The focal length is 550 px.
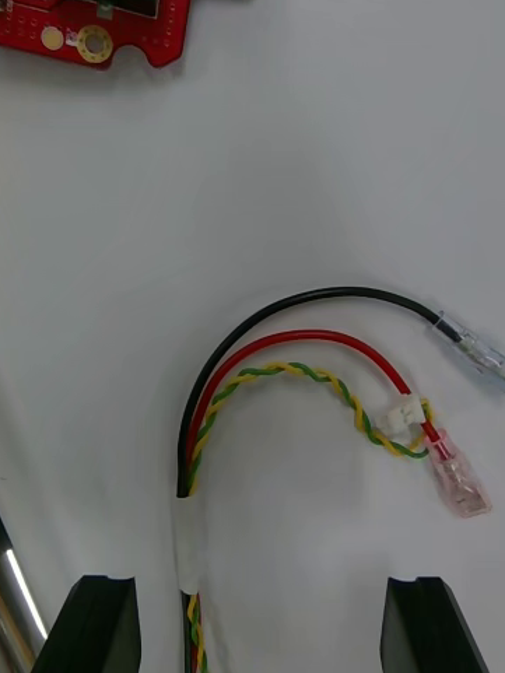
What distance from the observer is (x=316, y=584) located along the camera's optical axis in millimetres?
127

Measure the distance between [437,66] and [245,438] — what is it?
0.270ft

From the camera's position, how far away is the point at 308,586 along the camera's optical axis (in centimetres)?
12.8

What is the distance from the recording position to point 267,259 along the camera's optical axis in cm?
10.9

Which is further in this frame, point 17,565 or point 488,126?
point 17,565

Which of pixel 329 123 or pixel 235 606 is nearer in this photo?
pixel 329 123

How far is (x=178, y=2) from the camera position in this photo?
0.308 ft

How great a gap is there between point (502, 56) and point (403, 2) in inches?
0.83

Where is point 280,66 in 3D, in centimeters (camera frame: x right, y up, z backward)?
(0.5, 5.0, -10.1)

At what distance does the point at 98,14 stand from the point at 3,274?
2.03 inches

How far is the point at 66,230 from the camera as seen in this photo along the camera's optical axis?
4.26 inches

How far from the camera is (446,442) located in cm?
11.7

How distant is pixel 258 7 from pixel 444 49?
3.5 cm

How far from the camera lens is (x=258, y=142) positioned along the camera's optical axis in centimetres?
10.4

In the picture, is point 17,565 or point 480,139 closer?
point 480,139

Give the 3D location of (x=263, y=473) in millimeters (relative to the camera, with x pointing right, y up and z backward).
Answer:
(2, -30, -121)

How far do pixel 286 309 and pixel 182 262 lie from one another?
0.074ft

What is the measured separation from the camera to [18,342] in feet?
0.373

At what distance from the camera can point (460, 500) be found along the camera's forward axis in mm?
121

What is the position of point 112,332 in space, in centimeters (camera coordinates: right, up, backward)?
(-2.8, 0.1, -11.3)

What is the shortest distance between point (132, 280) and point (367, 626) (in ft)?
0.316
